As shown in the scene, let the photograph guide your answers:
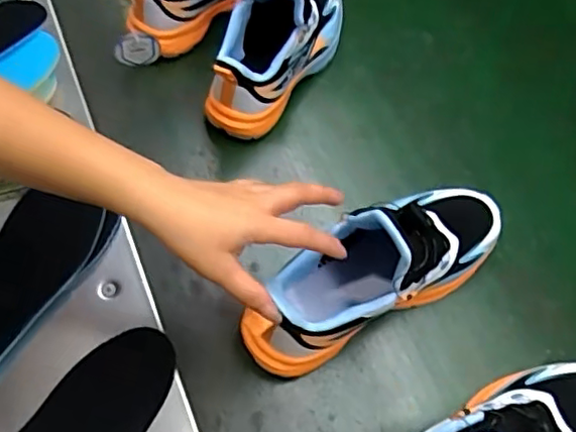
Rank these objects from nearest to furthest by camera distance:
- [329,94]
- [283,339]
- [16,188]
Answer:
[283,339] → [16,188] → [329,94]

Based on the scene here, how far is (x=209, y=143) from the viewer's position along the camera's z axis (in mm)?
657

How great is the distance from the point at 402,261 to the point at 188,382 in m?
0.222

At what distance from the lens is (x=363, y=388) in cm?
54.4

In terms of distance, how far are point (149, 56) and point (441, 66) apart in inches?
12.84

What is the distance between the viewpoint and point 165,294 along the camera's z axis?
56.1 cm

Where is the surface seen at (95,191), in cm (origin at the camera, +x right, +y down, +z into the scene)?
(-12.4, -1.6, 39.3)

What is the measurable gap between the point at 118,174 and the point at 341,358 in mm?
273

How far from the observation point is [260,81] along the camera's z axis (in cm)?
58.4

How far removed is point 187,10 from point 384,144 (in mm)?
252

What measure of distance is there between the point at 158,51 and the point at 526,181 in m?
0.410

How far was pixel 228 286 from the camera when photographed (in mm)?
418

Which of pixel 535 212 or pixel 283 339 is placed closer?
pixel 283 339

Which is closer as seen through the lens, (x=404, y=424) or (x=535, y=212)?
(x=404, y=424)

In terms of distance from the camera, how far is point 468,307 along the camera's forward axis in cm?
59.4

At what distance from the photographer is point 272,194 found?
1.423ft

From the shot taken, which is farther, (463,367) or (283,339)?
(463,367)

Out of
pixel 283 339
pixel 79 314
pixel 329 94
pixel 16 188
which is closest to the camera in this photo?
pixel 283 339

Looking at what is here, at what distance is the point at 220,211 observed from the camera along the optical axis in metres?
0.408

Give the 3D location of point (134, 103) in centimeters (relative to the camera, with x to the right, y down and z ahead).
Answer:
(-16.4, -12.1, 65.4)

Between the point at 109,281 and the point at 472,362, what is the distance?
333mm

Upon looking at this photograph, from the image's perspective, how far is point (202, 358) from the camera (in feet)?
1.793

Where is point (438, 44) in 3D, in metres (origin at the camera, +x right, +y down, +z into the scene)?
(0.176, -0.201, 0.725)
